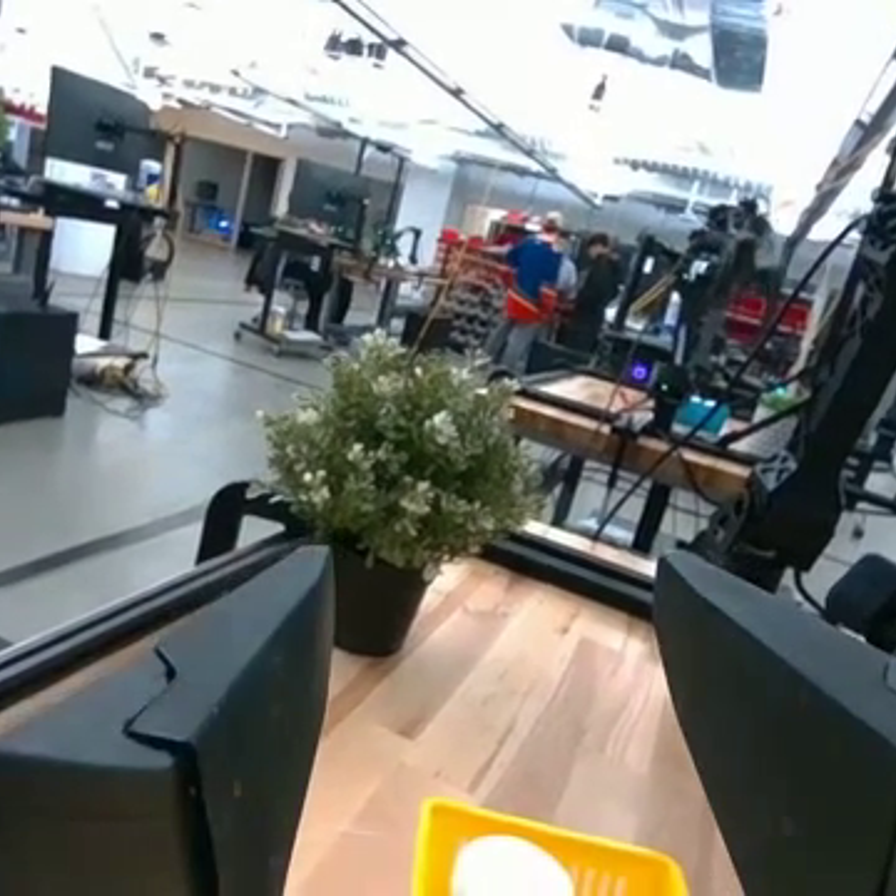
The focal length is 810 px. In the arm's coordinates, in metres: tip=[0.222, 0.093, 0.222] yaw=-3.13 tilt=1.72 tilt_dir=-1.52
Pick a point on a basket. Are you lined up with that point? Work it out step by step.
Basket: pixel (464, 820)
Spot straight below the gripper: below the picture
Error right in the picture ≈ 0.043 m
Error up in the picture ≈ 0.202 m
Picture right, in the arm's axes = (cos(yaw), sin(yaw)) = (cos(-3.13), sin(-3.13)) = (-1.000, -0.012)
Picture up, in the arm's axes = (-sin(yaw), cos(yaw)) = (0.012, -1.000)
Move = error right × picture right + error up × picture up = 0.043 × (-1.000, -0.012) + 0.202 × (0.012, -1.000) = (-0.041, -0.203) m
Target = tip + move = (0.222, 0.093) + (-0.041, -0.203) = (0.181, -0.110) m
Distance to move = √((-0.041)² + (-0.203)²) = 0.207 m
Lined up (within 0.02 m)? 0.207 ≥ 0.02, so no
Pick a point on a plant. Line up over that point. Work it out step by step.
Plant: pixel (404, 469)
Spot straight below the gripper: below the picture
Error right in the picture ≈ -0.015 m
Error up in the picture ≈ 0.386 m
Picture right, in the arm's axes = (cos(yaw), sin(yaw)) = (cos(-3.13), sin(-3.13)) = (-1.000, -0.012)
Picture up, in the arm's axes = (-sin(yaw), cos(yaw)) = (0.012, -1.000)
Move = error right × picture right + error up × picture up = -0.015 × (-1.000, -0.012) + 0.386 × (0.012, -1.000) = (0.020, -0.386) m
Target = tip + move = (0.222, 0.093) + (0.020, -0.386) = (0.242, -0.293) m
Distance to move = √(0.020² + (-0.386)²) = 0.387 m
Lined up before the move (within 0.02 m)? 0.387 ≥ 0.02, so no
